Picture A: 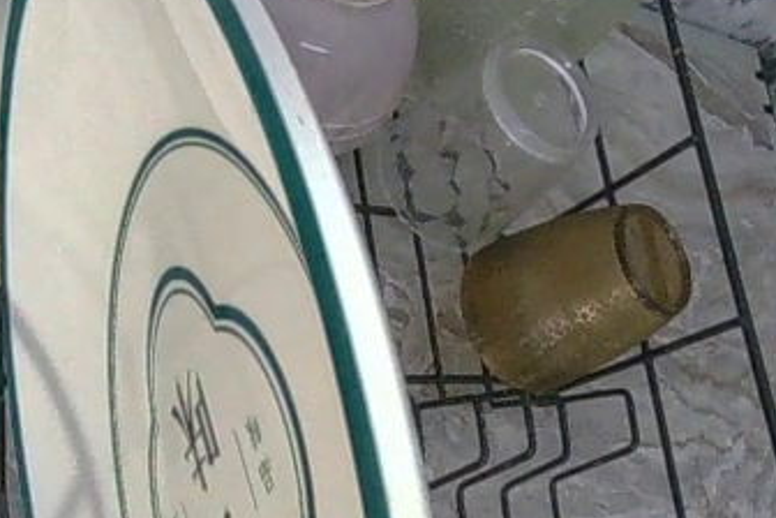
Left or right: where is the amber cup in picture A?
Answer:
right
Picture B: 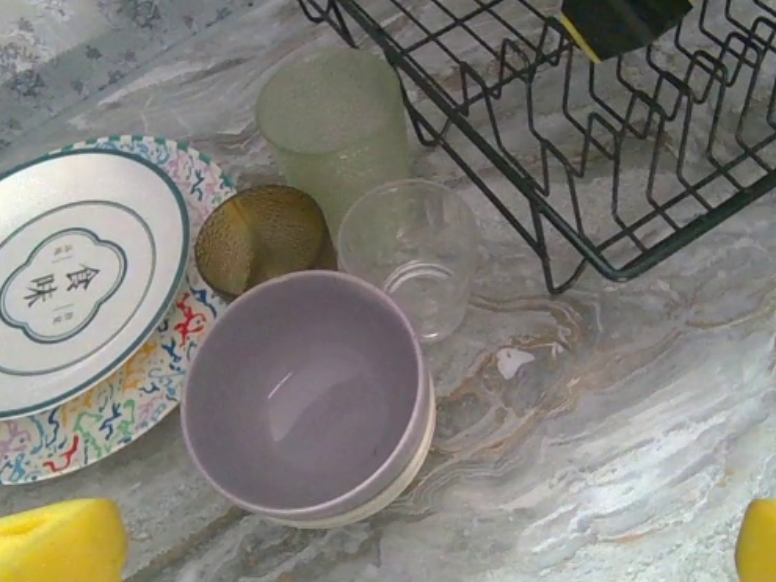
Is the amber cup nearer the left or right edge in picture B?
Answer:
left
